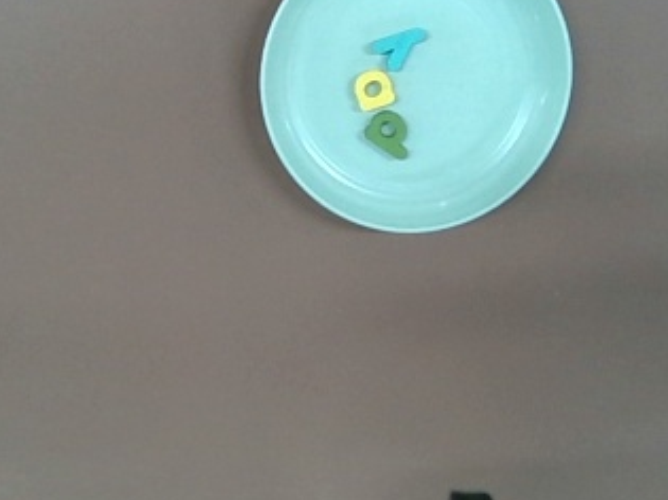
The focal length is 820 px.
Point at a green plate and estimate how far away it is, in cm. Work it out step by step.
Pixel: (497, 153)
Endpoints: (259, 76), (571, 76)
Span in the image = 571 - 259 = 312 px
True span ≈ 19.9 cm
Depth = focal length × true span / span in the image = 820 × 19.9 / 312 = 52.3 cm
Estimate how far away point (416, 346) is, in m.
0.597
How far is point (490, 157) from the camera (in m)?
0.550
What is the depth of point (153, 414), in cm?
61.3
